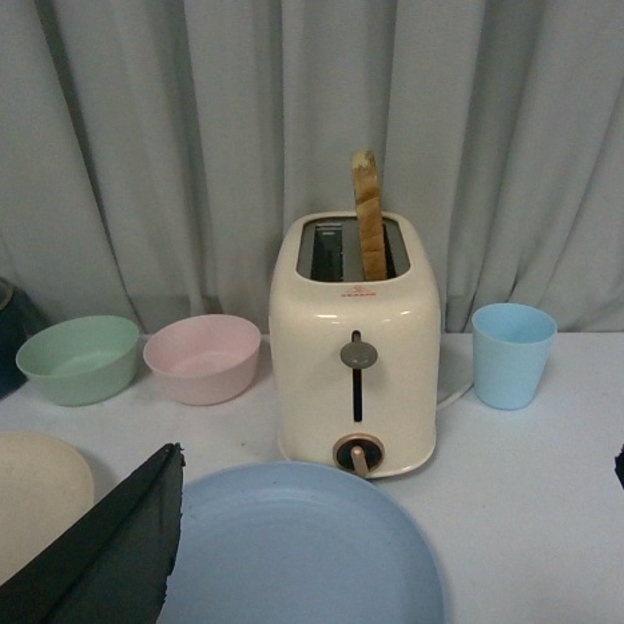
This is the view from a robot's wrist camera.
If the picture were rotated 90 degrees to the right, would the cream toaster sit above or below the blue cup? above
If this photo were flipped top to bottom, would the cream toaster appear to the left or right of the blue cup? left
